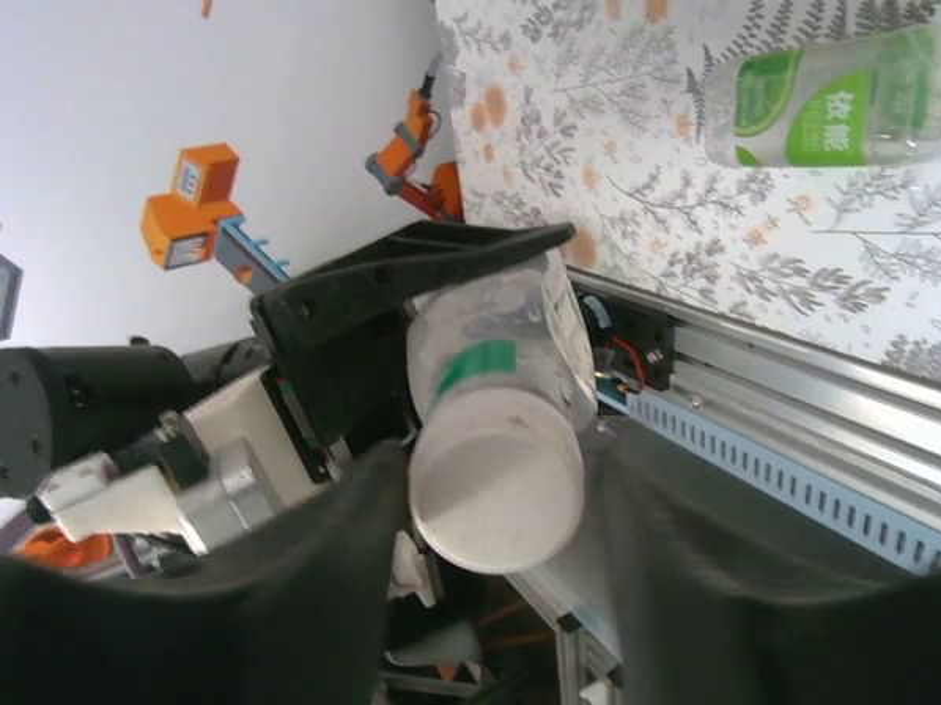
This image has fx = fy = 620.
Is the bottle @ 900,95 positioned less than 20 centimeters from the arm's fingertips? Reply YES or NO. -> NO
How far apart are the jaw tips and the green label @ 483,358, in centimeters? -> 2.9
